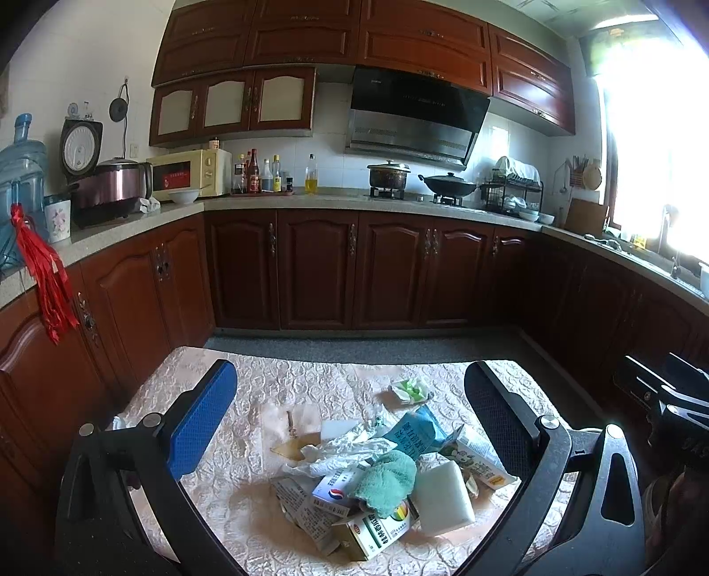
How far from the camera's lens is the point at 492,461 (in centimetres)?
28.0

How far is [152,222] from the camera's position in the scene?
75.9 centimetres

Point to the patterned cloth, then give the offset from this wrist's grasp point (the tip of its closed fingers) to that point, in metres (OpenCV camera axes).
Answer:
[265, 385], offset (-0.162, 0.145, 0.355)

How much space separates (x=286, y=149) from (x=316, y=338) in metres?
1.234

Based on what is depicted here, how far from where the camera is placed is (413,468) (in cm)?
27.6

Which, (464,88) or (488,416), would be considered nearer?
(488,416)

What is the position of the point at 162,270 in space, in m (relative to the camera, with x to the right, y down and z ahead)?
(-0.719, -0.076, 0.869)

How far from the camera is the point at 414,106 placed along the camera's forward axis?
1.418 meters

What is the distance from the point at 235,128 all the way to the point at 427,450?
1.721 m

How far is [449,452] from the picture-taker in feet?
1.030

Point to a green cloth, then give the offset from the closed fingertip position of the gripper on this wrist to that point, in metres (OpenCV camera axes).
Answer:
(386, 482), offset (0.039, 0.171, 0.110)

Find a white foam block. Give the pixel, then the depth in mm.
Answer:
[443, 496], 240 mm

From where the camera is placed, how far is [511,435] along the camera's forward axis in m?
0.070

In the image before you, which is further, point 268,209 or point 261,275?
point 261,275

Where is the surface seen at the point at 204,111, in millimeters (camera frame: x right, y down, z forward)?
(-879, -1084, 1219)

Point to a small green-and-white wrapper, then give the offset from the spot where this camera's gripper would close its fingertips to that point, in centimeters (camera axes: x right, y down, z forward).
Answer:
(410, 389), offset (11.1, 14.9, 34.8)

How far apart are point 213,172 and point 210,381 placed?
1.564 m

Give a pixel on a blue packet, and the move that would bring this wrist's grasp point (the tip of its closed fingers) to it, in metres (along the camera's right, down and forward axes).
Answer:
(414, 432), offset (0.095, 0.174, 0.230)

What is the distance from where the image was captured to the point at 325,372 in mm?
538

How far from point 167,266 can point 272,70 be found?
4.166 ft

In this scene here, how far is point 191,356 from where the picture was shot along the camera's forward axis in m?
0.522

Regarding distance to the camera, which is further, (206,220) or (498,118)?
(498,118)
